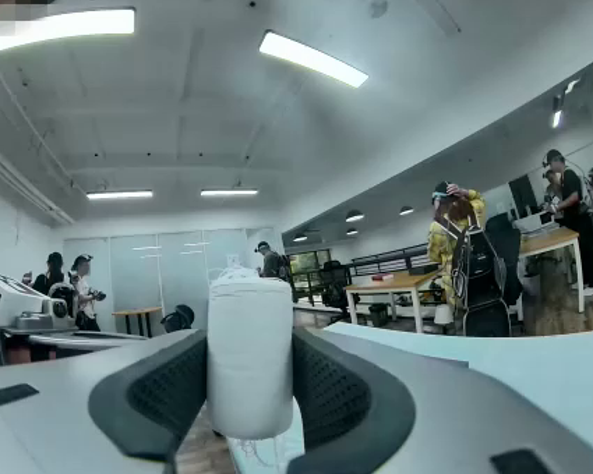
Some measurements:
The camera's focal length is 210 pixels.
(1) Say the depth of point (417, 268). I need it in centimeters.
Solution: 238 centimeters
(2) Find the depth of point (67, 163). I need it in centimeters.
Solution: 259 centimeters
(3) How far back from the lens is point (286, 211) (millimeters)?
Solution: 5752 millimeters
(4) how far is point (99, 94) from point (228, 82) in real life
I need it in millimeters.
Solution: 1978 millimeters
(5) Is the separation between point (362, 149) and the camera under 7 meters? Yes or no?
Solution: Yes
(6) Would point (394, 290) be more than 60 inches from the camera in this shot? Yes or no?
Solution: Yes
